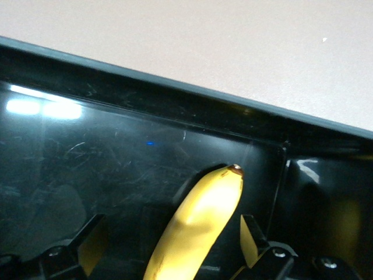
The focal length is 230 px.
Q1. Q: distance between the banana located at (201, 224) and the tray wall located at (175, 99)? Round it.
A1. 10 cm

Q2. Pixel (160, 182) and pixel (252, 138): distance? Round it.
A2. 9 cm

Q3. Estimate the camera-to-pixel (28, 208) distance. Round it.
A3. 18 cm

